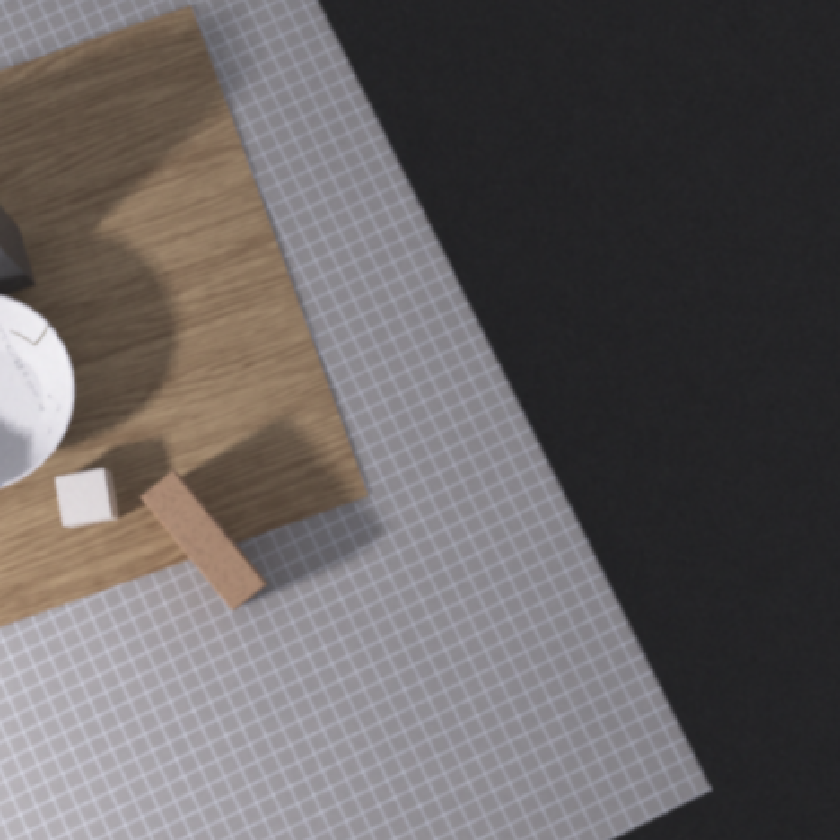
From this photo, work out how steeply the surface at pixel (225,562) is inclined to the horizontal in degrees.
0 degrees.
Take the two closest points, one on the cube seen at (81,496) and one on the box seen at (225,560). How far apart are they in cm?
2.6 cm.
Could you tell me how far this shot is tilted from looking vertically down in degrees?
8 degrees.
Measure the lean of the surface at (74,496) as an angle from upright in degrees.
90 degrees.
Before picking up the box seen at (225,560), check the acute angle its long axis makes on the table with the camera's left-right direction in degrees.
50 degrees.
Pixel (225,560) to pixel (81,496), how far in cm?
12.3 cm.
